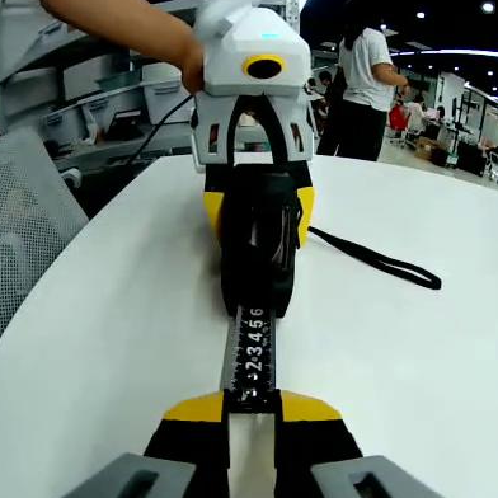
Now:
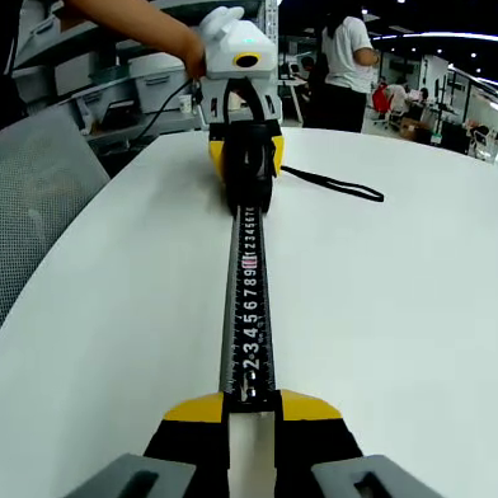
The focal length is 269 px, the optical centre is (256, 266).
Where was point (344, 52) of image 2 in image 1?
[363, 66]
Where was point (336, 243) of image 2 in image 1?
[382, 374]
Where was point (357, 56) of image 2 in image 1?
[376, 71]
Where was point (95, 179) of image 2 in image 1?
[70, 221]
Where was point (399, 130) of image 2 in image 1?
[415, 149]
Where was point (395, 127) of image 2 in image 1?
[412, 146]
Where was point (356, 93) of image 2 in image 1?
[376, 111]
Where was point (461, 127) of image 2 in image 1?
[477, 147]
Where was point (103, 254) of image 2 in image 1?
[59, 362]
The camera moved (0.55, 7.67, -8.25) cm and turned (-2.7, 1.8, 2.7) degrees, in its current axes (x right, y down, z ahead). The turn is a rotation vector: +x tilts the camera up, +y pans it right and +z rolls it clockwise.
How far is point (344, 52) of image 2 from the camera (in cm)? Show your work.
Match in image 1: (363, 66)
Lens distortion: too large to triangulate
Estimated depth ≈ 117.7 cm
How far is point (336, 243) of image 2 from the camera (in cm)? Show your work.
Match in image 1: (382, 374)
Lens distortion: too large to triangulate
Estimated depth ≈ 23.1 cm
